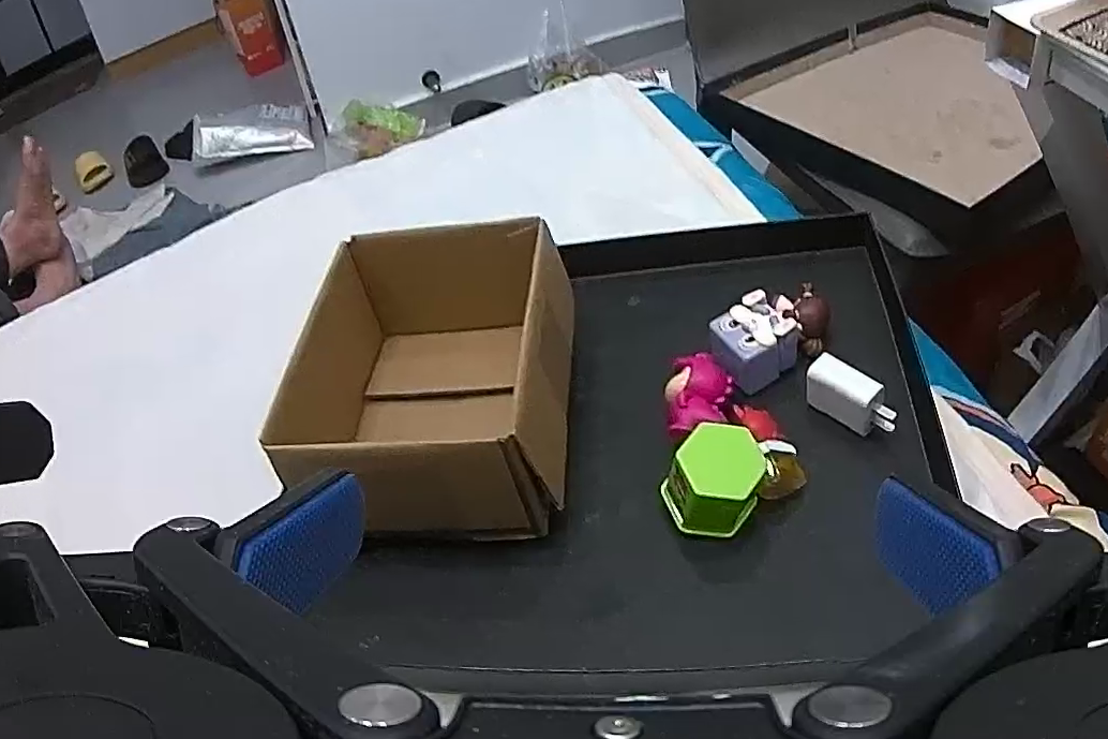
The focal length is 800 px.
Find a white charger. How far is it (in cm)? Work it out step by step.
Position in the image: (844, 395)
Endpoints: (806, 373), (895, 424)
Apparent size = √((895 − 806)² + (424 − 373)²) = 103 px
Physical size ≈ 6.5 cm
Depth = focal length × physical size / apparent size = 800 × 6.5 / 103 = 50.5 cm
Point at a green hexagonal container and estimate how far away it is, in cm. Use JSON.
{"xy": [710, 476], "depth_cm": 42.7}
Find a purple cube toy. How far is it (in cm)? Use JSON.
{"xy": [749, 342], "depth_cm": 52.2}
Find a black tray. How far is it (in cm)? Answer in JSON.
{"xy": [667, 604], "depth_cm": 43.1}
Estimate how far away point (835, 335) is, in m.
0.564
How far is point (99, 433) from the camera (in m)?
0.595
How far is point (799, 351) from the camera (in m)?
0.556
